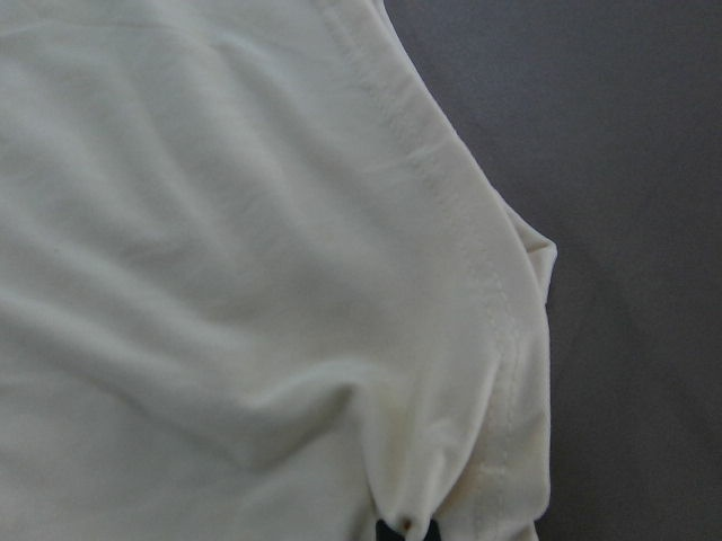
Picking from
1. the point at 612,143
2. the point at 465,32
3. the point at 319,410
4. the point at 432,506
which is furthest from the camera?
the point at 465,32

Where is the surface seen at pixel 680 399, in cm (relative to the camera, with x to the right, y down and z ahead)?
(10.0, 4.1, 16.4)

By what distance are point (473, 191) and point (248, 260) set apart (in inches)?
3.41

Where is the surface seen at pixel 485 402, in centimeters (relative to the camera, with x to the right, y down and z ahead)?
(3.8, 4.1, 16.0)

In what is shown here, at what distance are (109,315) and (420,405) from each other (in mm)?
119

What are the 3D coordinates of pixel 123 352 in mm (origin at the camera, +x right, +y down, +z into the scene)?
(-86, 30, 188)

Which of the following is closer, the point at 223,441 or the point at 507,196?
the point at 223,441

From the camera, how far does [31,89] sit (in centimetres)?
23.9

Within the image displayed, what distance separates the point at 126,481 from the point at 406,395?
9.8 cm

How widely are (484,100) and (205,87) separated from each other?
116 millimetres

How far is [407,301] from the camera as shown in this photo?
0.182 meters

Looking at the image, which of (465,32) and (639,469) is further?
(465,32)

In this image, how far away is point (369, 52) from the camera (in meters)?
0.215

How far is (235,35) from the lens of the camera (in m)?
0.230

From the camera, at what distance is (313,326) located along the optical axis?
0.606 ft

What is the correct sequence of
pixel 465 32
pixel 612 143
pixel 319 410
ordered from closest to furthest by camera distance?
pixel 319 410 < pixel 612 143 < pixel 465 32

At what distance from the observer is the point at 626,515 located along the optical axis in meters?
0.158

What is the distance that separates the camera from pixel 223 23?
233mm

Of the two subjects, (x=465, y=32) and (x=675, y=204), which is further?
(x=465, y=32)

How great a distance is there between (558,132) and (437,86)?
0.168ft

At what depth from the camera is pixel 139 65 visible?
9.08 inches

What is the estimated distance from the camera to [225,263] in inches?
7.72

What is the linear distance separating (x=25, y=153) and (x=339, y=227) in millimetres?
146
